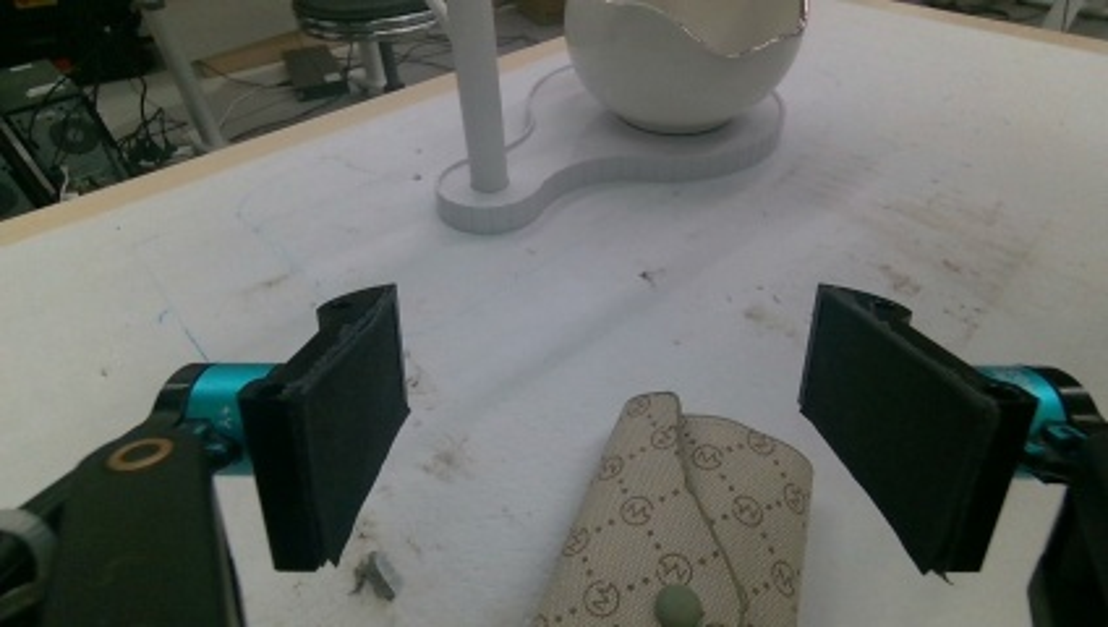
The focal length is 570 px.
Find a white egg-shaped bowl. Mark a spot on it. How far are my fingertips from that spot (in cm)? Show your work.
Where the fingertips would meet: pixel (602, 351), depth ≈ 11.4 cm
White egg-shaped bowl: pixel (683, 61), depth ≈ 28.4 cm
Ahead = object depth - fingertip depth = 28.4 - 11.4 = 17.0 cm
Right of the fingertips ≈ 5.5 cm
Down from the fingertips ≈ -13.5 cm
Total distance = √(ahead² + right² + down²) = √(17.0² + 5.5² + (-13.5)²) = 22.4 cm
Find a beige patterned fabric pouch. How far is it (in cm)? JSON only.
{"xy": [691, 526], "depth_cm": 14.2}
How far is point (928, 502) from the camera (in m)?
0.076
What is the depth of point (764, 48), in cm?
28.5
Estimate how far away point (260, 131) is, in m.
1.744
